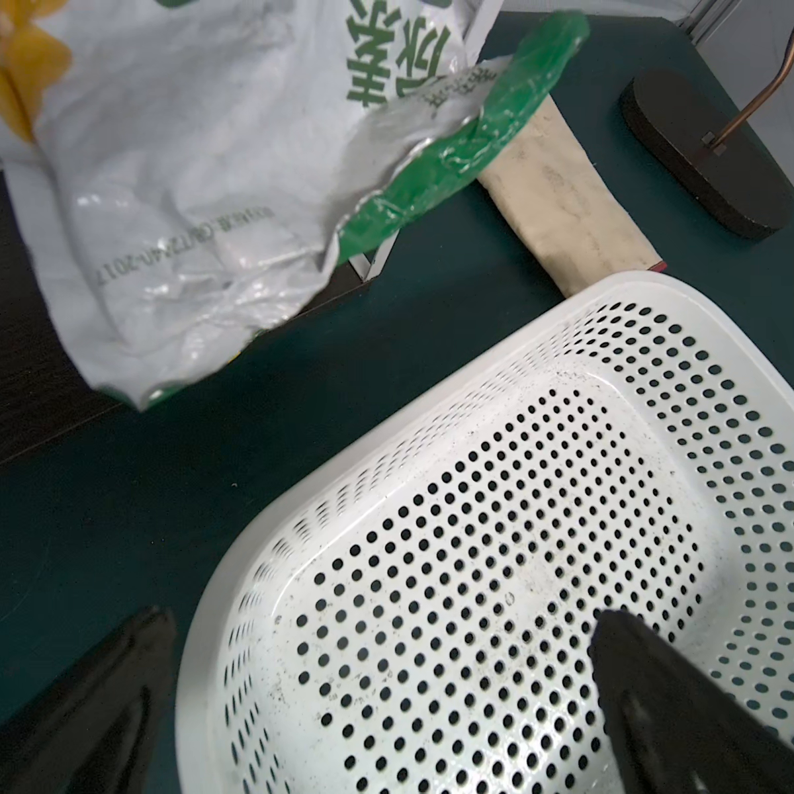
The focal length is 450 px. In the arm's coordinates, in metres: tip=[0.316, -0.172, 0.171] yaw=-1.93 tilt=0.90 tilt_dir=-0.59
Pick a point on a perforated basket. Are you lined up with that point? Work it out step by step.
Perforated basket: pixel (617, 467)
Spot straight below the gripper: (302, 608)
Gap right in the picture ≈ 0.213 m
Gap up in the picture ≈ 0.081 m
Picture right, in the arm's axes = (cos(yaw), sin(yaw)) = (cos(-1.93), sin(-1.93)) = (-0.352, -0.936)
Picture up, in the arm's axes = (-sin(yaw), cos(yaw)) = (0.936, -0.352)
Move = gap right · picture right + gap up · picture up = 0.213 · (-0.352, -0.936) + 0.081 · (0.936, -0.352) = (0.001, -0.228) m
Target = tip + move = (0.316, -0.172) + (0.001, -0.228) = (0.317, -0.400) m
Distance to move = √(0.001² + (-0.228)²) = 0.228 m
Lined up (within 0.02 m)? 0.228 ≥ 0.02, so no
